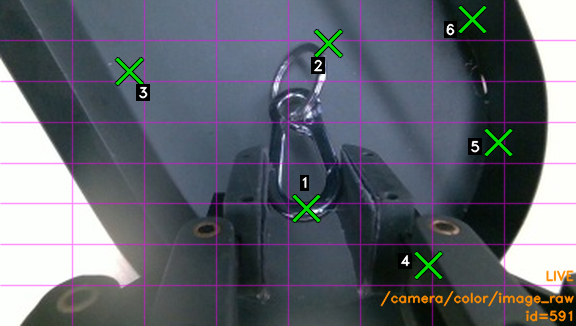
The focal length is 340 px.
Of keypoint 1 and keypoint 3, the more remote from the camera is keypoint 3.
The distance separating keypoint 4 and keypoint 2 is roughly 10.0cm.
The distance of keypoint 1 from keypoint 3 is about 9.1cm.
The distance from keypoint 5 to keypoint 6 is 4.8cm.
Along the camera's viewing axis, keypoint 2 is 13.8cm out.
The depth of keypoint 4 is 6.5cm.
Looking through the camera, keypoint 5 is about 13.7cm away.
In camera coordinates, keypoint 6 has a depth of 13.2cm.
